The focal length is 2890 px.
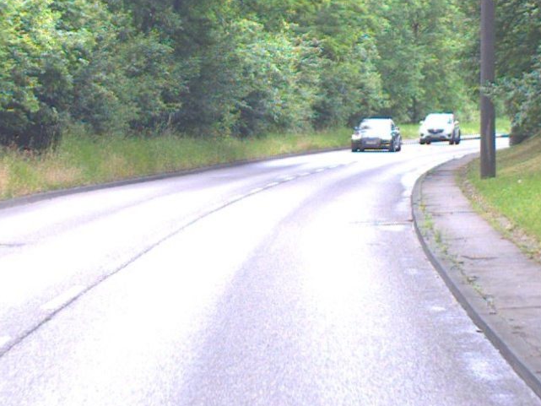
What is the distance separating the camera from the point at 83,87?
66759 mm

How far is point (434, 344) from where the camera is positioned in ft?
63.9

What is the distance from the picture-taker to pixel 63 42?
5195 centimetres

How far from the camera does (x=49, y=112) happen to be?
60197mm

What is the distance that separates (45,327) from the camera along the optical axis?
20487mm

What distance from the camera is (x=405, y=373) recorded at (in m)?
17.4

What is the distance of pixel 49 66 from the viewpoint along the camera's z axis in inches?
2186

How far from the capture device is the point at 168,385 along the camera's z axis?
53.8 ft
